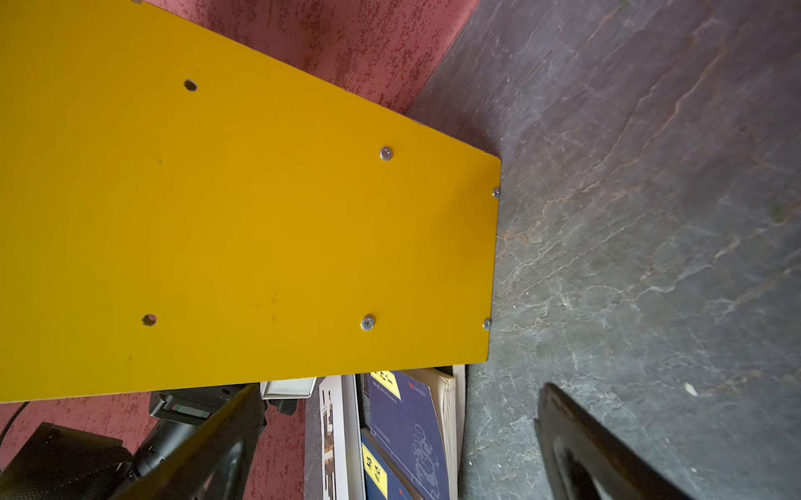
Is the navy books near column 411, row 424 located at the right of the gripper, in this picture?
Yes.
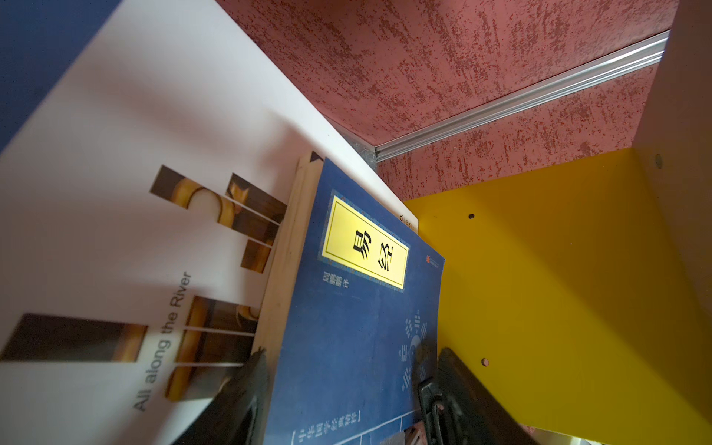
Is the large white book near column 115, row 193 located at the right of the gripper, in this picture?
No.
